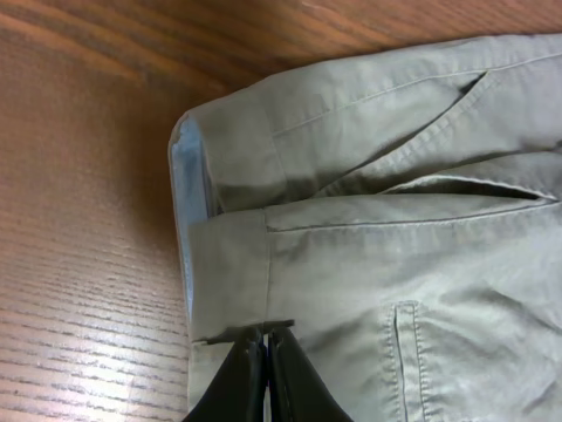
the spot at <328, 292> distance from viewpoint: 17.1 centimeters.
the spot at <367, 233> distance to camera: 17.2 centimeters.
farther from lens, the spot at <343, 31> or the spot at <76, 261>: The spot at <343, 31>.
camera-to-spot at <273, 127> distance: 18.7 centimeters.
distance camera to the spot at <13, 143>: 16.9 centimeters.
the spot at <454, 328> observed depth: 20.2 centimeters.
measured distance the spot at <13, 143> to the spot at <273, 127>: 12.1 centimeters.
